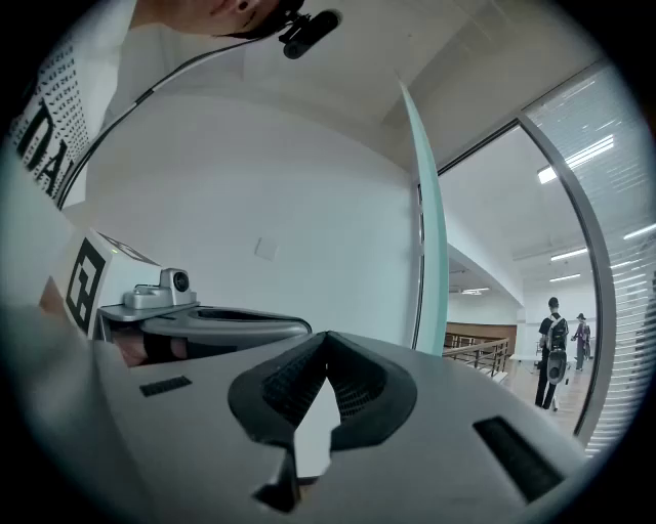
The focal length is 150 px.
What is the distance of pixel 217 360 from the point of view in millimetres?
62

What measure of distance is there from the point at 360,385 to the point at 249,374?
6.3 centimetres

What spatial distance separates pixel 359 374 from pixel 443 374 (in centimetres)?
4.7

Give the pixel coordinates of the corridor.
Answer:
[522,387]

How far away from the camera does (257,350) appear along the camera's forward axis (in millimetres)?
81

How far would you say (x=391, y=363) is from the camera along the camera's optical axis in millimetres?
68

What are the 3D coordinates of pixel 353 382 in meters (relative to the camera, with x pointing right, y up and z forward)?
(0.015, -0.077, 0.082)

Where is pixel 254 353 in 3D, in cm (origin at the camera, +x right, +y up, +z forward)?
(-4.3, -5.4, 7.7)

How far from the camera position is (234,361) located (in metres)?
0.064

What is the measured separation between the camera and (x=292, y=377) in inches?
2.94

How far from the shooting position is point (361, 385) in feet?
0.250

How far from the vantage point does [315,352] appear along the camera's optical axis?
0.315 ft

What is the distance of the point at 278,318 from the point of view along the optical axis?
109 millimetres
